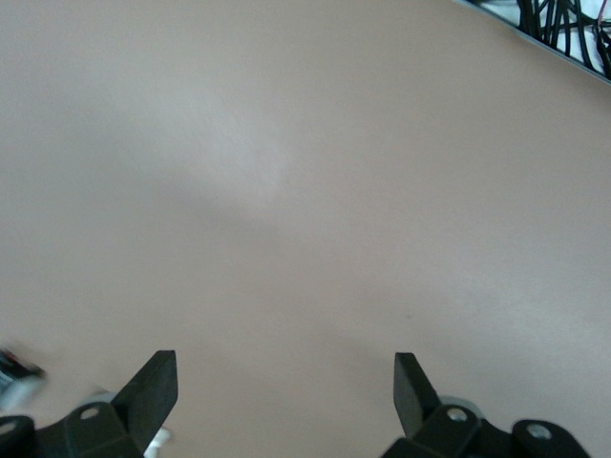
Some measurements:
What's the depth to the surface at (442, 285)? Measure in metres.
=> About 0.390 metres from the camera.
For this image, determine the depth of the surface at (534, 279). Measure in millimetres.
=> Its depth is about 380 millimetres.
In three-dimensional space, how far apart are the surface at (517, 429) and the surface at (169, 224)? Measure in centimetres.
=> It comes to 39.1 centimetres.
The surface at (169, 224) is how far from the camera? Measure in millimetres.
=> Around 419 millimetres.
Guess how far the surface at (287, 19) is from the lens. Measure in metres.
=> 0.401 metres from the camera.
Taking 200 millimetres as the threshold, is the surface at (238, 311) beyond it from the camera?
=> Yes
